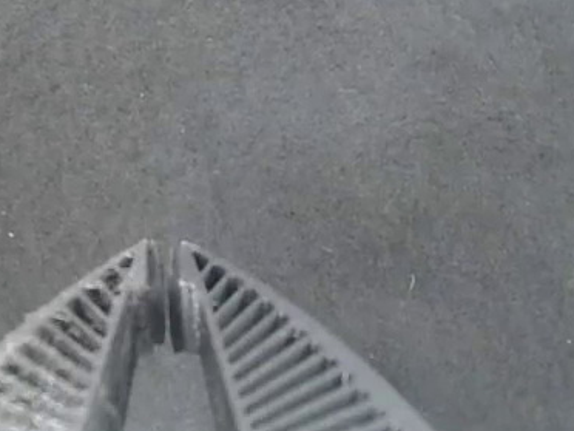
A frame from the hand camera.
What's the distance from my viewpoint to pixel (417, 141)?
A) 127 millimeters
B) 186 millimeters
B) 186 millimeters
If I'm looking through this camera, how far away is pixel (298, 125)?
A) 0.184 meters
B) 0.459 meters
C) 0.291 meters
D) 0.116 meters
A) 0.184 meters
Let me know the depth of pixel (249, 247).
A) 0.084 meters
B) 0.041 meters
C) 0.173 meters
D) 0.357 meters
C) 0.173 meters
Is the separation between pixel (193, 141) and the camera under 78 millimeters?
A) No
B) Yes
A) No
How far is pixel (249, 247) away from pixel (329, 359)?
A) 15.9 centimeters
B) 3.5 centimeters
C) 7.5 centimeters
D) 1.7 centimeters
C) 7.5 centimeters
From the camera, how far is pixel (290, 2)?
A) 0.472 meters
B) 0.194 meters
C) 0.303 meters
B) 0.194 meters
